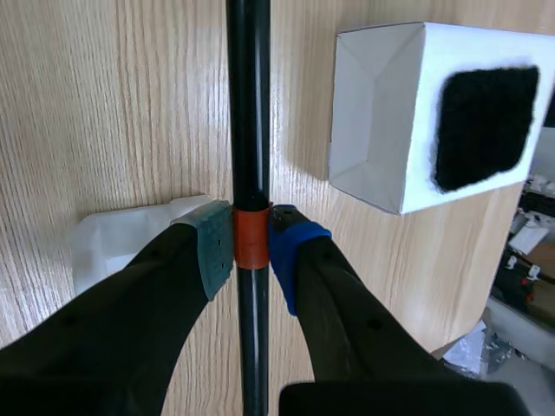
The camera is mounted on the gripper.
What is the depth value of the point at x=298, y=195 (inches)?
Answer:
About 10.7 inches.
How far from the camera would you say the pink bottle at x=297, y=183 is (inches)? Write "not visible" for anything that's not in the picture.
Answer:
not visible
